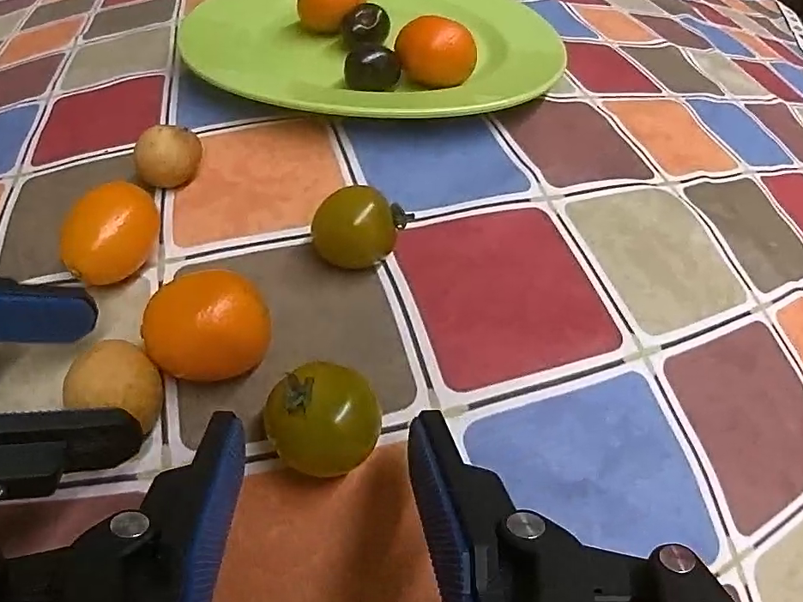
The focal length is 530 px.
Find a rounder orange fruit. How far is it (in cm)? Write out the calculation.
Location: (206, 328)
Edges: (142, 336), (269, 315)
Size in the image = sqrt((269 - 142)^2 + (336 - 315)^2) = 129 px
Actual size: about 3.5 cm
Distance = focal length * actual size / size in the image = 530 * 3.5 / 129 = 14.4 cm
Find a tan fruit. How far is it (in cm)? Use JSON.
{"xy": [111, 374], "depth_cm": 12.4}
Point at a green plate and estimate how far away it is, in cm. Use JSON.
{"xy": [244, 41], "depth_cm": 27.8}
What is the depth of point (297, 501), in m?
0.13
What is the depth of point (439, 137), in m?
0.23
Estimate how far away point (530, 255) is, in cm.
18.1
